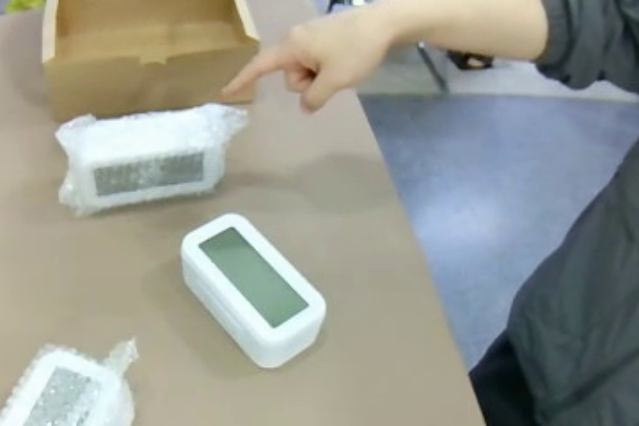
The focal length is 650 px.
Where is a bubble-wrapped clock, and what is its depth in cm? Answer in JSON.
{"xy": [141, 158], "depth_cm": 59.6}
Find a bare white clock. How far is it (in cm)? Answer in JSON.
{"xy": [252, 284], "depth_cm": 54.8}
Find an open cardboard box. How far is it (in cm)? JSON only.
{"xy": [141, 29], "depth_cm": 82.4}
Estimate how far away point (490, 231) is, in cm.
189.7
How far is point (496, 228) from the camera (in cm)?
190.5
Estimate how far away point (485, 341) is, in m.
1.677
